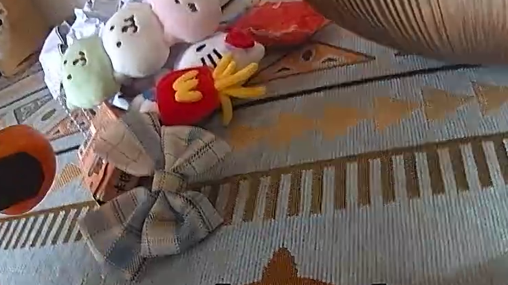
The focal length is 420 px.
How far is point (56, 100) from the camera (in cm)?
36.3
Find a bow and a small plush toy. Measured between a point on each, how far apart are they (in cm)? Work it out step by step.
Bow: at (151, 220), depth ≈ 18.2 cm
Small plush toy: at (193, 93), depth ≈ 21.9 cm
Gap across the image ≈ 6.6 cm
Depth gap = 21.9 - 18.2 = 3.7 cm
Distance = sqrt(gap across the image^2 + depth gap^2) = sqrt(6.6^2 + 3.7^2) = 7.6 cm
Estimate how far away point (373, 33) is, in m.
0.192
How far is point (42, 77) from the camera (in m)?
0.429
